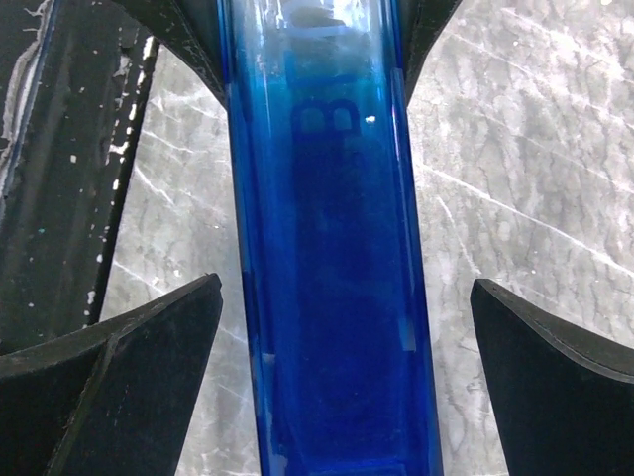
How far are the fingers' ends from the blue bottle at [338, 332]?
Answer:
2.6 cm
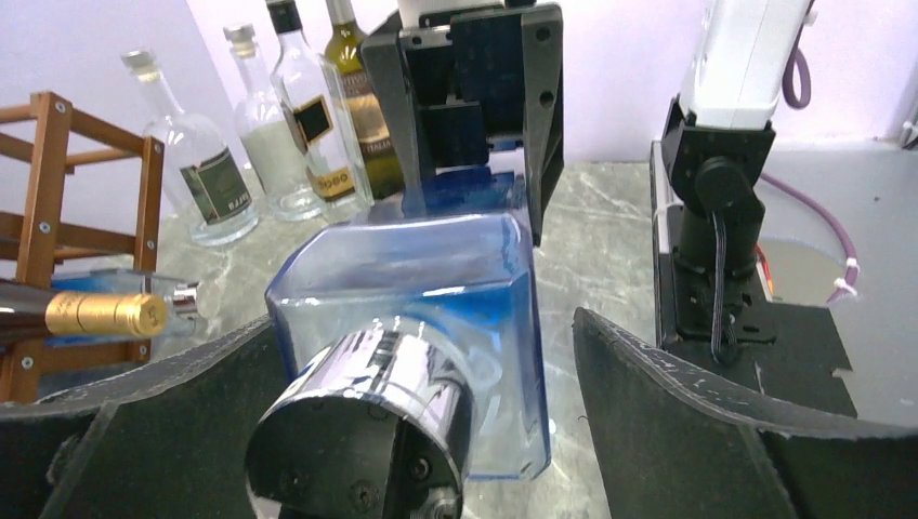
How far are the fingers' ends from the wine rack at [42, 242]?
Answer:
38.6 cm
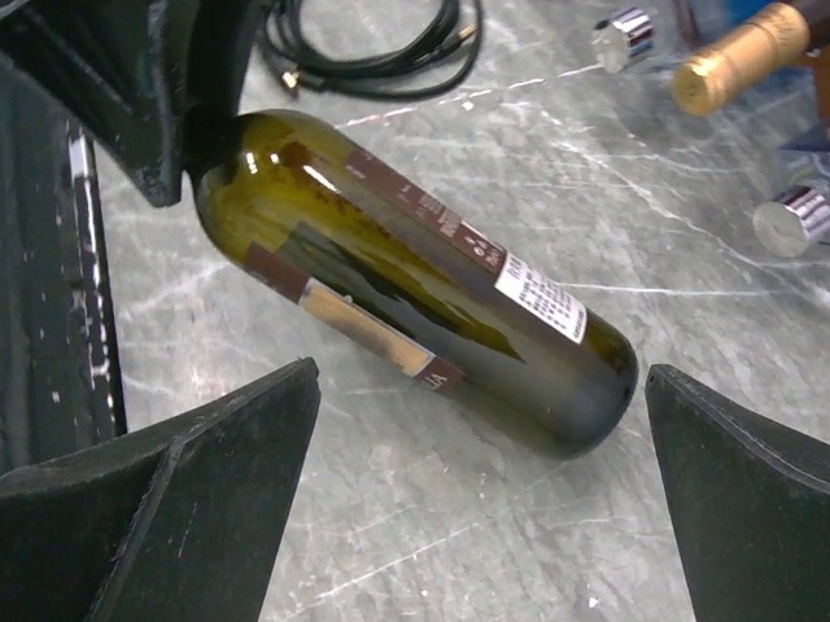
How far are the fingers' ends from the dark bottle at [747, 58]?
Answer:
22.3 cm
